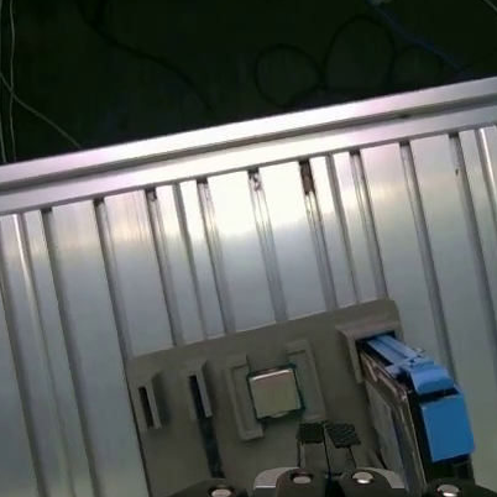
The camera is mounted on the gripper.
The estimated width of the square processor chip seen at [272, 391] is 3 centimeters.
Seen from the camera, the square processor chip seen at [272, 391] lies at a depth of 35 centimeters.
